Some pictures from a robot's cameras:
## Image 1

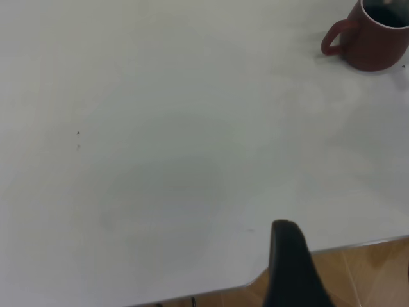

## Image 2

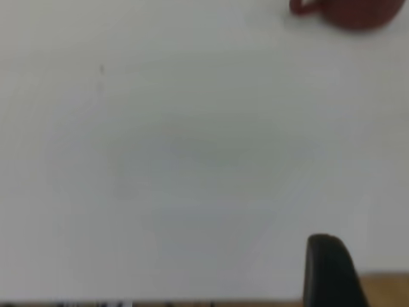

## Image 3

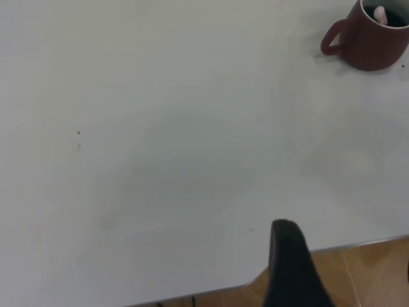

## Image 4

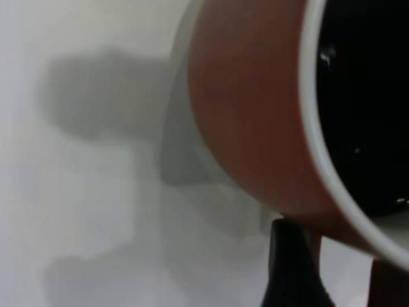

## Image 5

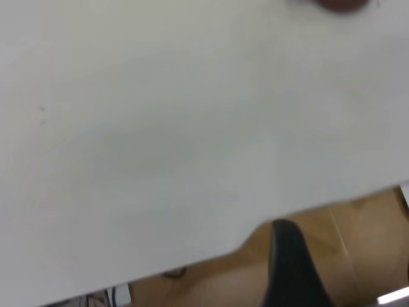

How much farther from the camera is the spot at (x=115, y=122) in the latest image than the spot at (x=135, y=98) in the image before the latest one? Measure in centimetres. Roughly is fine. 34 centimeters.
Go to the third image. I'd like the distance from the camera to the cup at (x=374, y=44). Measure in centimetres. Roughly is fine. 51 centimeters.
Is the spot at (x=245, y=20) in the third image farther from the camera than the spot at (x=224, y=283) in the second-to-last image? Yes.
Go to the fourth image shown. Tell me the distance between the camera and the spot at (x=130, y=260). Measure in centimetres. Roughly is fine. 16 centimeters.
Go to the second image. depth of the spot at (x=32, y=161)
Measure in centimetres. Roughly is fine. 50 centimeters.
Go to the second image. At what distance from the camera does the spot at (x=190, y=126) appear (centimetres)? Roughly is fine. 50 centimeters.
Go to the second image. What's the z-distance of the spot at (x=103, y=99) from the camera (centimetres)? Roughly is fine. 52 centimeters.
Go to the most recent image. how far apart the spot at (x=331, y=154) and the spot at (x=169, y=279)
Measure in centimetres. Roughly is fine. 98 centimeters.
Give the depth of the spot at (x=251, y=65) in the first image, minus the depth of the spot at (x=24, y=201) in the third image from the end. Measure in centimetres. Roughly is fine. 9 centimeters.
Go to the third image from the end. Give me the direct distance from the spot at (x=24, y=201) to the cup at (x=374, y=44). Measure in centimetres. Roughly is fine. 49 centimeters.
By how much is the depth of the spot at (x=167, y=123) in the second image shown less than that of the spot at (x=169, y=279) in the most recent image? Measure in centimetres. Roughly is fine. 82 centimeters.
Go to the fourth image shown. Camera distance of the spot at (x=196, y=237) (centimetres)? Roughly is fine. 16 centimeters.
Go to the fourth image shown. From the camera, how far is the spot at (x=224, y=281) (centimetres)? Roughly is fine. 17 centimeters.
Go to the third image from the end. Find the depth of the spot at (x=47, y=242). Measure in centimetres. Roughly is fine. 47 centimeters.
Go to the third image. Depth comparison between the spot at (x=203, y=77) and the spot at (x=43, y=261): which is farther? The spot at (x=203, y=77).
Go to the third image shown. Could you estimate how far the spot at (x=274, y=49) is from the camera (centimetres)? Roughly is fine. 59 centimeters.
